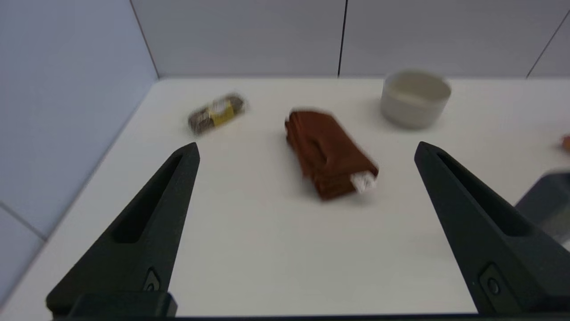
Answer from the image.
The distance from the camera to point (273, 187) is 0.412 m.
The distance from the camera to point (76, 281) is 0.063 m.
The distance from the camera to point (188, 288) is 0.317 m.
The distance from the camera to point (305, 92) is 0.579 m.
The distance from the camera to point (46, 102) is 0.369 m.
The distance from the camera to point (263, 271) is 0.327 m.
